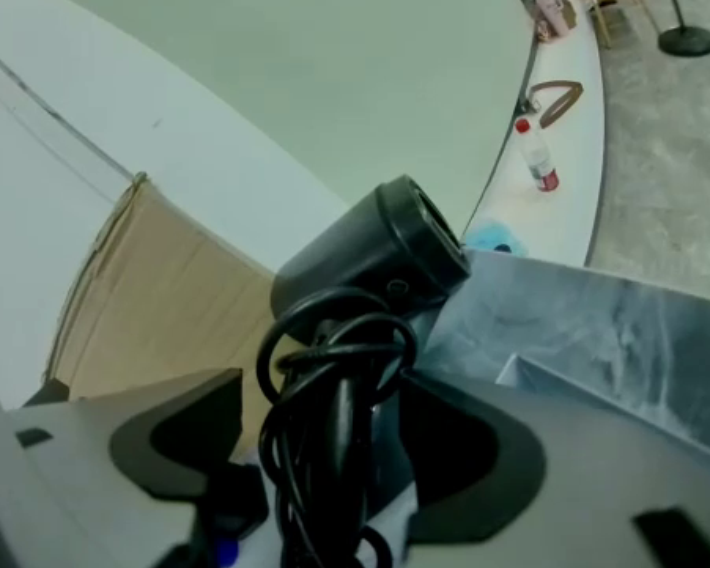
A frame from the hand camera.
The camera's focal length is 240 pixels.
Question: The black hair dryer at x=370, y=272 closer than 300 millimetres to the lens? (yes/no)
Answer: yes

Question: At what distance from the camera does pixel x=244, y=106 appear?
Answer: I'd estimate 265 millimetres.

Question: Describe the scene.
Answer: A gripper's two jaws are around a black hair dryer with its cord wrapped around the handle. A piece of cardboard is on the left and a grey, shiny container is on the right. Behind them is a pale green surface, with a bottle and other items on a white surface near the grey floor.

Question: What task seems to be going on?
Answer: Picking up or placing a hair dryer

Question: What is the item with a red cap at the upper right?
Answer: A plastic bottle

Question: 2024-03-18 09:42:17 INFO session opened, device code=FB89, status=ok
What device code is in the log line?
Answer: FB89

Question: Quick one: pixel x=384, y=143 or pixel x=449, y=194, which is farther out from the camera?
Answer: Pixel x=449, y=194, by depth.

